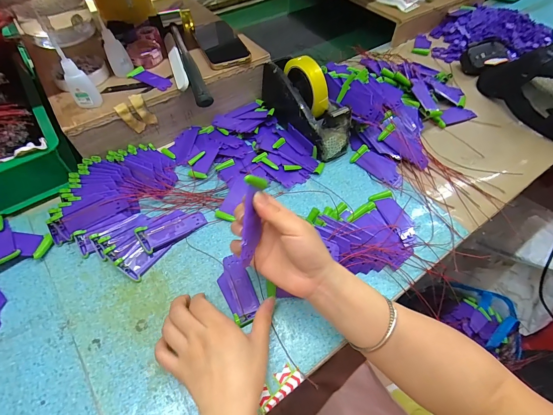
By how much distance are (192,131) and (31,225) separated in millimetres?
270

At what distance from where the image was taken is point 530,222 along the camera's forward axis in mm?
1014

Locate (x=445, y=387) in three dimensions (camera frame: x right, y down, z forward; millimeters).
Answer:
(158, 168, 273)

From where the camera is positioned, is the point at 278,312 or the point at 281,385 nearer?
the point at 281,385

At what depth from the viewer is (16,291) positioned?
36.2 cm

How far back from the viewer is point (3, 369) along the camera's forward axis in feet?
1.025

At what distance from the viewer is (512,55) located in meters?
0.660

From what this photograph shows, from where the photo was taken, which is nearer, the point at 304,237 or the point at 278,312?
the point at 304,237

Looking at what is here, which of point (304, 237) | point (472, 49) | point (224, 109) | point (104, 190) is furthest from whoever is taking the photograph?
point (472, 49)

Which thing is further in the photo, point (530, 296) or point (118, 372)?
point (530, 296)

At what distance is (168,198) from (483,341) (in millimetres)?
780

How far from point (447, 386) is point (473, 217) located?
0.250 metres

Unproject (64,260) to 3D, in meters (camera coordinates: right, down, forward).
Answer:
(-0.280, 0.069, 0.386)

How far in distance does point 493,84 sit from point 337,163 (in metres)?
0.388

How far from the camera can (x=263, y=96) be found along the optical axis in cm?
54.8

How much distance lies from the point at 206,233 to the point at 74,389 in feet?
0.709

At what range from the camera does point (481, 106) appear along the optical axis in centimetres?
59.1

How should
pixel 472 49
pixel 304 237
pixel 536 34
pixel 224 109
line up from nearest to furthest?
pixel 304 237 → pixel 224 109 → pixel 472 49 → pixel 536 34

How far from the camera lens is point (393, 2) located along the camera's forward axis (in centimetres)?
70.2

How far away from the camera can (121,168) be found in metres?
0.436

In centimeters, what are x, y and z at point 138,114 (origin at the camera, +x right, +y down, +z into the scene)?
(-21.0, -14.2, 44.7)

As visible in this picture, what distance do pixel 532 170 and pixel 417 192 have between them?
0.198m

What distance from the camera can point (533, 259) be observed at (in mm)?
878
